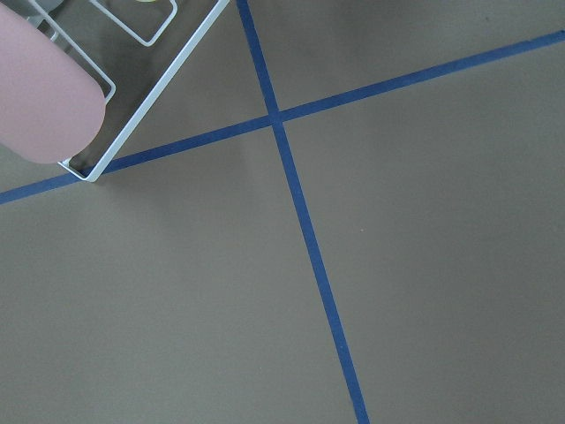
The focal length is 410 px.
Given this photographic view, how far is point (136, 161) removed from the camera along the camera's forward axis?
36.2 cm

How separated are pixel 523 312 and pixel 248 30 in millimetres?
343

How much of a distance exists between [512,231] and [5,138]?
39.4 centimetres

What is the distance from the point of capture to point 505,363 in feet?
1.145

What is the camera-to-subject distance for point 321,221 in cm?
35.8

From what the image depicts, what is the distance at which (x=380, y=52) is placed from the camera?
1.191 ft

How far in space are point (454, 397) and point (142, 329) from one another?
0.273m

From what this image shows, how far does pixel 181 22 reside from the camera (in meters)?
0.365

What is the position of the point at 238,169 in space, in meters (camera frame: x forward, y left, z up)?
(0.361, 0.039, 0.040)

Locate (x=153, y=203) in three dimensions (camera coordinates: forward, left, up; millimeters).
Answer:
(361, 114, 10)

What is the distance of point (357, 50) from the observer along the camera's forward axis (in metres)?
0.364

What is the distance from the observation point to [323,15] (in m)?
0.366

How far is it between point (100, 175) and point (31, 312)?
0.440 ft

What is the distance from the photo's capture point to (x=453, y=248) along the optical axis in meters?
0.354

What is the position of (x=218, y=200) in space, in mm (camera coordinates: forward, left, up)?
(360, 56, 13)

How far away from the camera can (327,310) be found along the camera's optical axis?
0.354m

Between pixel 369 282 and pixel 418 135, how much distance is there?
13.5 centimetres

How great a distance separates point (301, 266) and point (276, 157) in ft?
0.320
